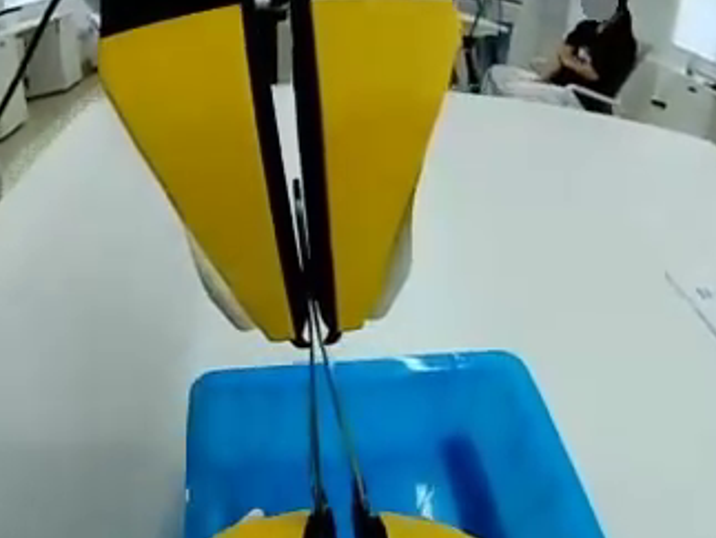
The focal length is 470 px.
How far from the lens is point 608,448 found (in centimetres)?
19.6

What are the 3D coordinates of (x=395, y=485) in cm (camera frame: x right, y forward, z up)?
(1.6, 17.5, -8.7)

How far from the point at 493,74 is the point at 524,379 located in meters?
2.314

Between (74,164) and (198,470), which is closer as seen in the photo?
(198,470)

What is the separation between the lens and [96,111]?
1.770 ft

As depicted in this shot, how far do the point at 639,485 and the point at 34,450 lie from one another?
0.286m

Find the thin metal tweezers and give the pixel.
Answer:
[315, 430]

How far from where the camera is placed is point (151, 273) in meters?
0.274

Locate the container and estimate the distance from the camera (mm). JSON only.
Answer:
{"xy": [477, 430], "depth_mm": 183}

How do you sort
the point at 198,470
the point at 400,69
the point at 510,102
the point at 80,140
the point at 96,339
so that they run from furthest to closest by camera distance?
the point at 510,102 > the point at 80,140 > the point at 96,339 > the point at 198,470 > the point at 400,69

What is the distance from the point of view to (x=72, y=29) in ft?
10.506

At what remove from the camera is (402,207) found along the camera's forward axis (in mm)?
61

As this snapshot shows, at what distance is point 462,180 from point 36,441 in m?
0.382

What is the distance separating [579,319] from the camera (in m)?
0.272

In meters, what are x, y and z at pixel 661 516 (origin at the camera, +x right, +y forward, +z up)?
(0.144, 0.163, -0.113)

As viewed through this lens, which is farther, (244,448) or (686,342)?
(686,342)

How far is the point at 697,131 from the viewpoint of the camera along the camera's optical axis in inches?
89.75

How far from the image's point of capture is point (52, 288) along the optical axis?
0.255 meters

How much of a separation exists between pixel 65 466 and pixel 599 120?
822 mm
